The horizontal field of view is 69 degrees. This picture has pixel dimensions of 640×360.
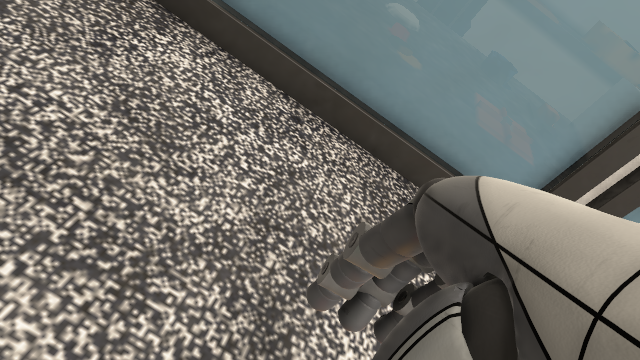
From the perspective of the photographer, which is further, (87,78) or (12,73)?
(87,78)

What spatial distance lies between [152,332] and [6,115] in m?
0.231

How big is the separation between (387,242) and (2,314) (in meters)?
0.275

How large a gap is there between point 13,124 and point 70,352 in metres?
0.210

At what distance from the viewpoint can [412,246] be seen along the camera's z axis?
0.498 feet

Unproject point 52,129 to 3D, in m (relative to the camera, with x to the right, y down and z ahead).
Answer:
(-0.241, -0.045, 0.415)

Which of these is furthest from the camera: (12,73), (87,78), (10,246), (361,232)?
(87,78)

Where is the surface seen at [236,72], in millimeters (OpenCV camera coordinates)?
(-117, -151, 648)

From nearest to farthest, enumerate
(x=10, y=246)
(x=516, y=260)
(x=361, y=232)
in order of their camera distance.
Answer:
1. (x=516, y=260)
2. (x=361, y=232)
3. (x=10, y=246)

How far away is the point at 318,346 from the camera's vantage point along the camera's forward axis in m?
0.415

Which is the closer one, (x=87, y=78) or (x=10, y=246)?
(x=10, y=246)

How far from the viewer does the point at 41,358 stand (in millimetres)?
294

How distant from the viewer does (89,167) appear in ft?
1.345

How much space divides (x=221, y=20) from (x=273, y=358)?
0.466m

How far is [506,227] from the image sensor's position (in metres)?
0.090

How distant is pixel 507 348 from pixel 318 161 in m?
0.540

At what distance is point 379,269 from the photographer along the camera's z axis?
17.9 cm

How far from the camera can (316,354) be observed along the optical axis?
0.409 m

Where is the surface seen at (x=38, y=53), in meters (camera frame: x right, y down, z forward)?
(-0.285, -0.128, 0.468)

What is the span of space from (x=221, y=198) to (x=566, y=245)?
421 mm

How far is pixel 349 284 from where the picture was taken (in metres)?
0.192

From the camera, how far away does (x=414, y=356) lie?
3.30 inches

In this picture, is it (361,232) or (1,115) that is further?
(1,115)
